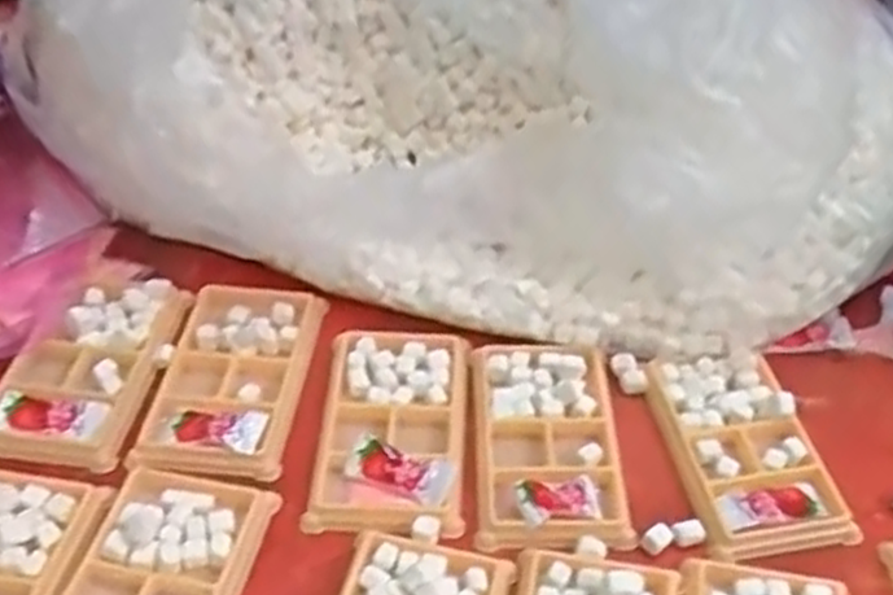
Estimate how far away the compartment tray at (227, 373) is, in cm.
54.3
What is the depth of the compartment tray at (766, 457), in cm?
52.1
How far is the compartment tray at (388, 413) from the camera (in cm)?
52.5
